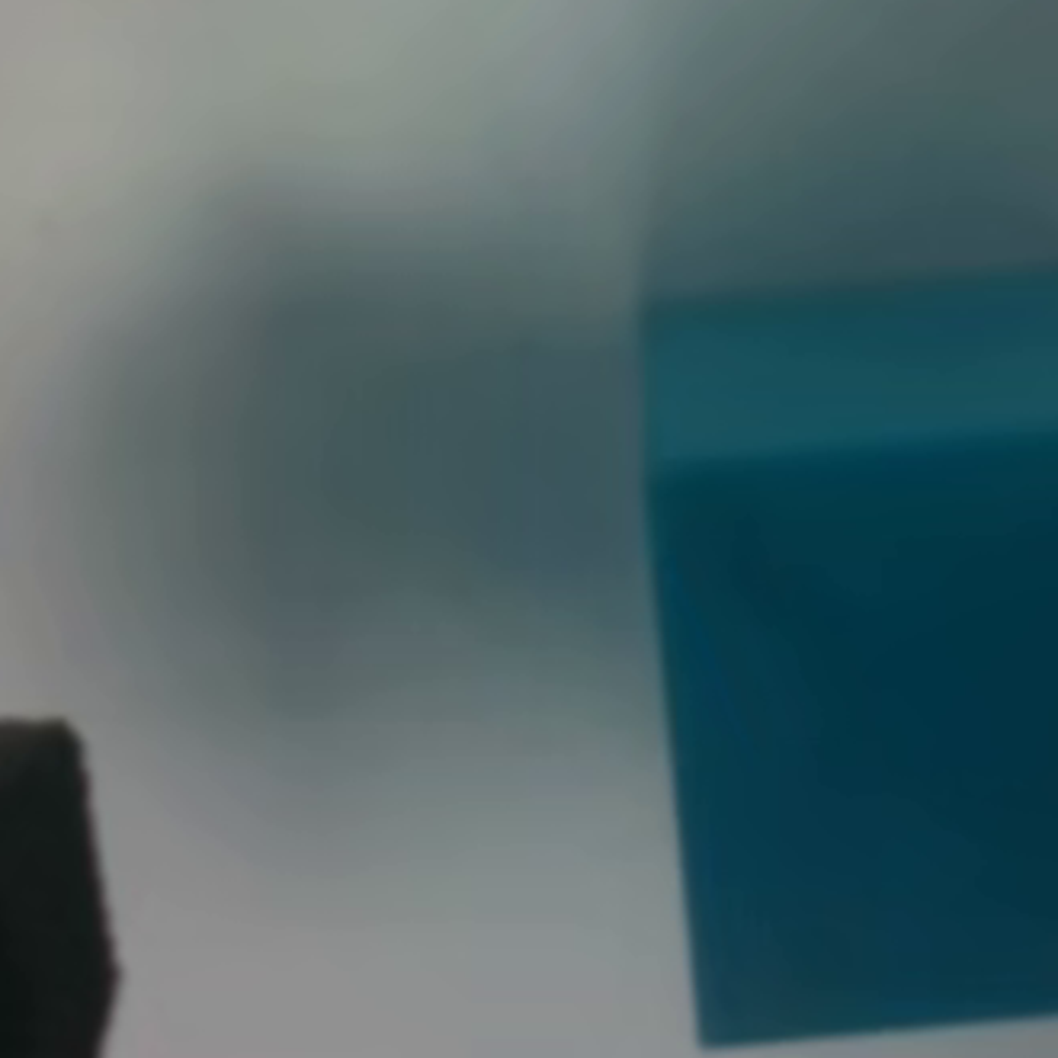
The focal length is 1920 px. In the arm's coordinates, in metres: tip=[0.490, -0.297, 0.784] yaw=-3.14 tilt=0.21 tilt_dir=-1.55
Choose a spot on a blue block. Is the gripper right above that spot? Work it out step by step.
Blue block: pixel (979, 591)
Going straight down, the gripper lands at: (744, 813)
Offset right in the picture ≈ 0.013 m
Offset up in the picture ≈ 0.017 m
Picture right, in the arm's axes = (cos(yaw), sin(yaw)) = (cos(-3.14), sin(-3.14)) = (-1.000, -0.002)
Picture up, in the arm's axes = (-sin(yaw), cos(yaw)) = (0.002, -1.000)
Move = offset right × picture right + offset up × picture up = 0.013 × (-1.000, -0.002) + 0.017 × (0.002, -1.000) = (-0.013, -0.017) m
Goal = tip + move = (0.490, -0.297) + (-0.013, -0.017) = (0.477, -0.314) m
Distance to move = √((-0.013)² + (-0.017)²) = 0.021 m
Lined up (within 0.02 m)? 0.021 ≥ 0.02, so no
